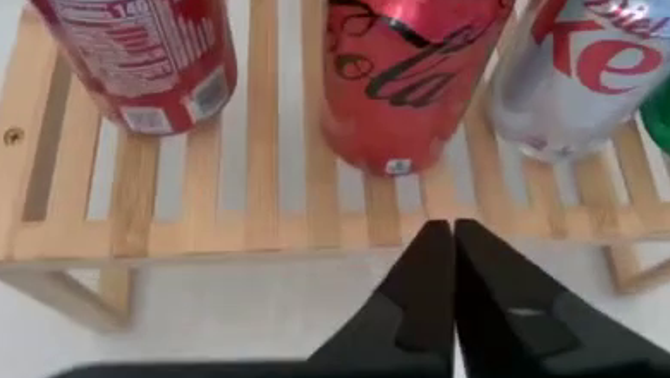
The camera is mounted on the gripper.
The point at (4, 332): more than 55 centimetres from the lens or not?
no

What distance separates the point at (559, 134) from the point at (548, 203), in cm? A rough figure will do. Digits only.
4

For my depth test, please say which of the point at (188, 38) and the point at (219, 73) is the farther object.
point at (219, 73)

How far away from the viewer does the point at (548, 203) sit, in cm? A rough figure will do. Digits only.
26

how far apart the point at (626, 195) and the point at (188, 38)
(Unit: cm) A rough figure will do. Digits only.
22

Let me know the depth of the point at (559, 134). (Unit: cm) A rough figure will do. Digits only.
24

